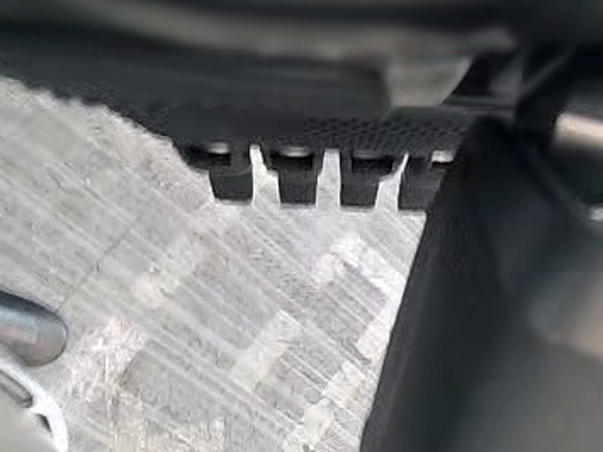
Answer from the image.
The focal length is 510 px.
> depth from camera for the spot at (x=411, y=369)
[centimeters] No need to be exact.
6
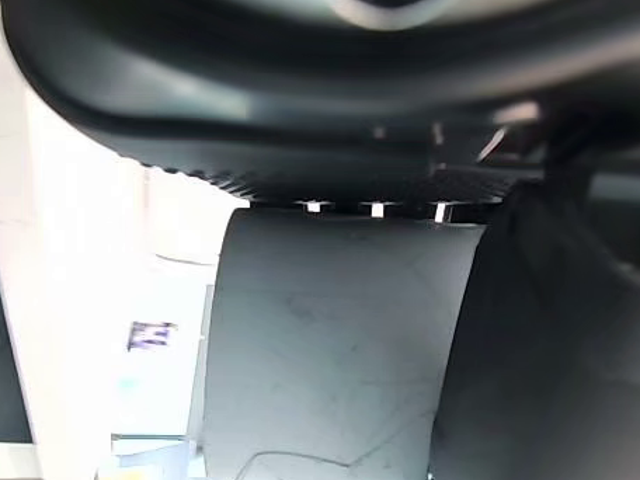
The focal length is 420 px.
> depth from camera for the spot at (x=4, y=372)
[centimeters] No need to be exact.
48
